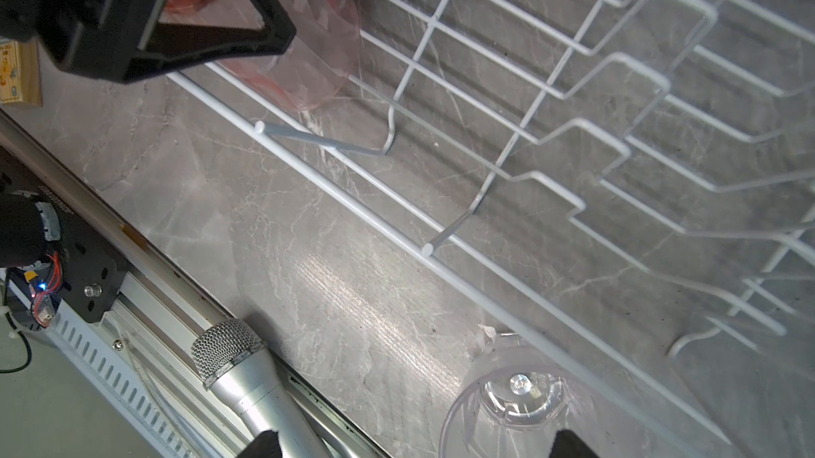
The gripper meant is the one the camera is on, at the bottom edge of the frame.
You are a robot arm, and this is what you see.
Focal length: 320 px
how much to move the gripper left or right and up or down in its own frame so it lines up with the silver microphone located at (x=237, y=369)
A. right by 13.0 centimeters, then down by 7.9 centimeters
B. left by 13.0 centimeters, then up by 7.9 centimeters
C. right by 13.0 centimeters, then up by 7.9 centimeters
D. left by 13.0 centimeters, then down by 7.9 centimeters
D
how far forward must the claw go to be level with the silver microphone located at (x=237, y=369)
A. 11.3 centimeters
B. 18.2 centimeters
A
